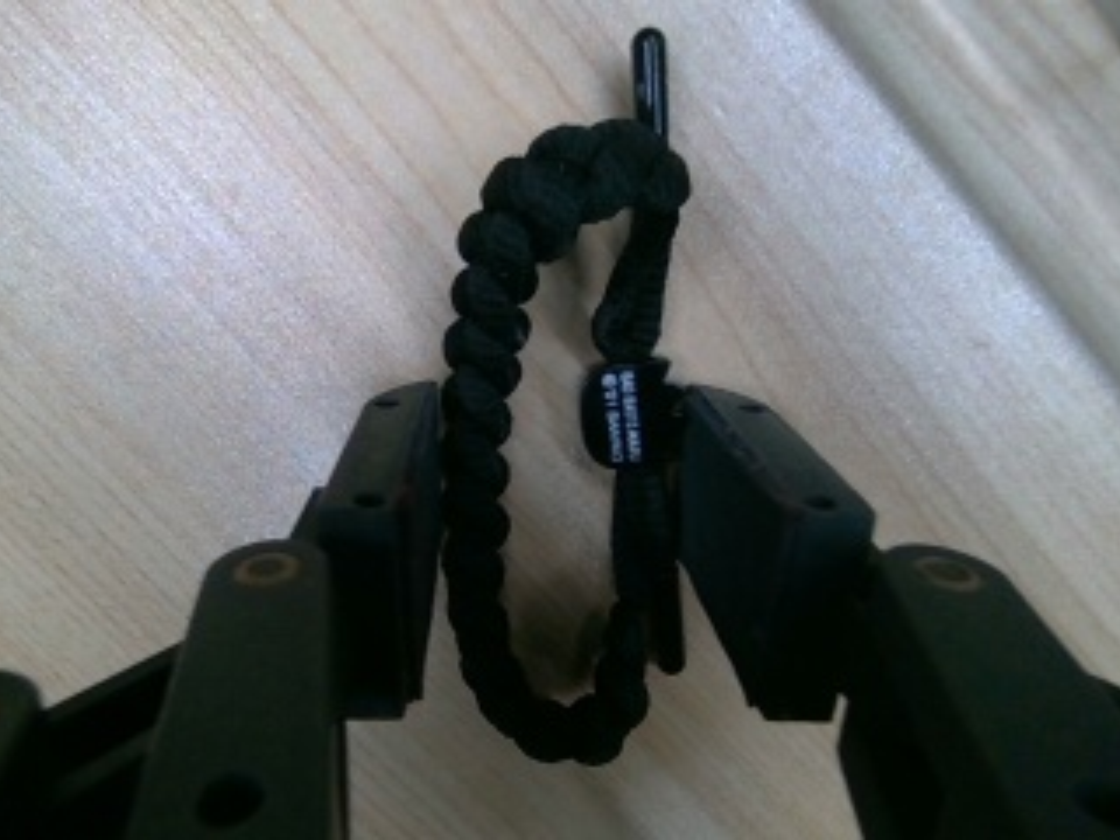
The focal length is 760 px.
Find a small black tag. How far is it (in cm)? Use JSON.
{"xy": [628, 393], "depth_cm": 9.0}
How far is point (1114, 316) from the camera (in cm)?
10.2
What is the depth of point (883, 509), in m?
0.108
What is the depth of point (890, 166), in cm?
9.9
